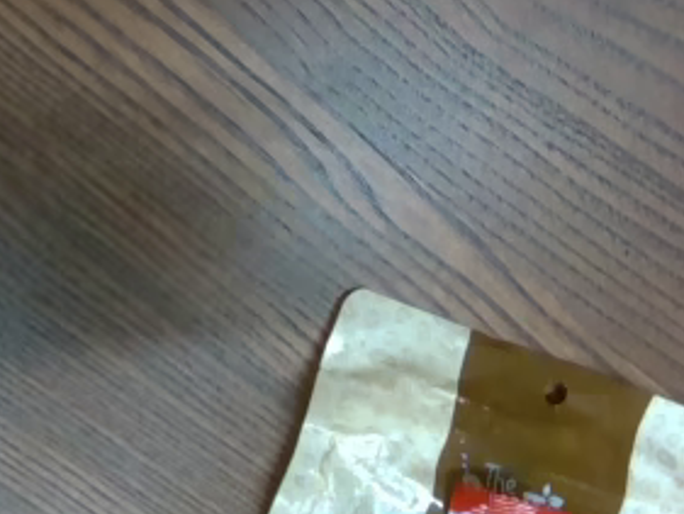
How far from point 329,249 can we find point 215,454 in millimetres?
76

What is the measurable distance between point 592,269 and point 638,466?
0.070 m

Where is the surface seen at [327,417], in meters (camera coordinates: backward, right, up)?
(-0.250, -0.005, -0.051)

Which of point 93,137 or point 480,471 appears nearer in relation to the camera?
point 93,137

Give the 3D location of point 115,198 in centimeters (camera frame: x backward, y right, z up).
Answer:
(-22.6, -6.6, 1.7)

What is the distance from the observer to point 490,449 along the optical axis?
0.845 ft

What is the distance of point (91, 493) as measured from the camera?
9.65 inches

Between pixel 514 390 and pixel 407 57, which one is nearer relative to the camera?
pixel 407 57

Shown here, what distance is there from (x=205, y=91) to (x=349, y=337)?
86 mm

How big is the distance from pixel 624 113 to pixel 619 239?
1.54 inches

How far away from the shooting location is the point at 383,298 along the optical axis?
25.1 cm

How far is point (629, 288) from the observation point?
0.269 metres

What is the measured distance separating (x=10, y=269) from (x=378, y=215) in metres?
0.111

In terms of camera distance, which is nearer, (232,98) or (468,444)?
(232,98)

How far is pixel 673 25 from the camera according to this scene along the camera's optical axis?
0.829 feet

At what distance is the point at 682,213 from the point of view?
267 millimetres

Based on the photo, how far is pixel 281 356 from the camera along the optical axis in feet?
0.814

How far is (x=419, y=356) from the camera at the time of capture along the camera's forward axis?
254 millimetres

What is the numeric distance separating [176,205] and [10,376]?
7.4cm

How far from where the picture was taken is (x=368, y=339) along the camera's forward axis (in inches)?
9.85

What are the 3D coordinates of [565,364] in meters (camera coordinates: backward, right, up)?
(-0.270, 0.071, -0.035)
